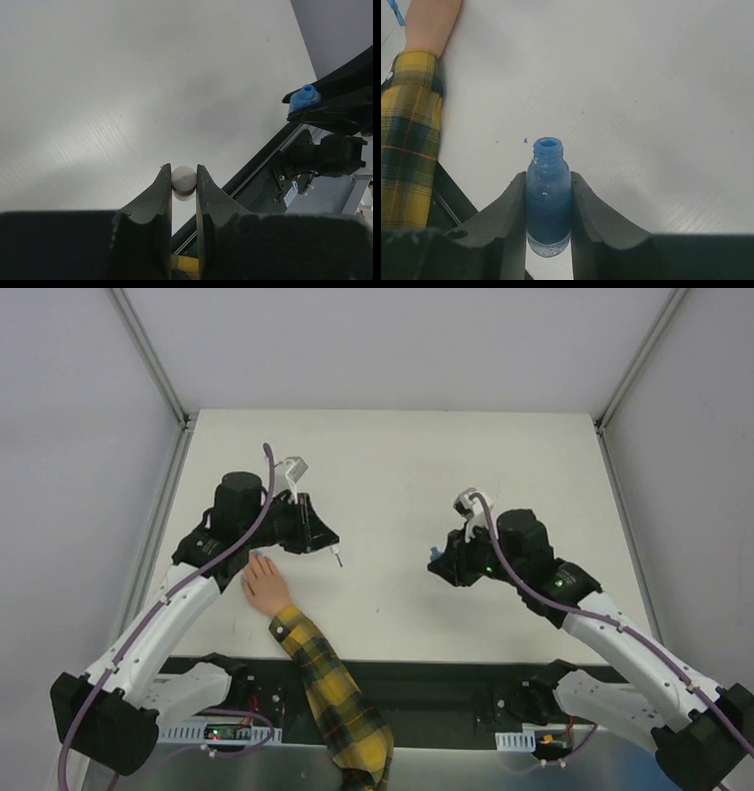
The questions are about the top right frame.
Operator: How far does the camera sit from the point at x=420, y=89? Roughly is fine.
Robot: About 36 cm from the camera.
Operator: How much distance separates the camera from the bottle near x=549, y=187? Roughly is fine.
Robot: 11 cm.
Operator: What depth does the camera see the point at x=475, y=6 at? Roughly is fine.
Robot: It's 41 cm away.
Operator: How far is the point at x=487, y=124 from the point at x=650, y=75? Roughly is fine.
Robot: I get 21 cm.
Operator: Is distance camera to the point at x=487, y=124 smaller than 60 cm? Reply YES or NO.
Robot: YES
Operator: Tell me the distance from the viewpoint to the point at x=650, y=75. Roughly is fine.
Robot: It's 32 cm away.
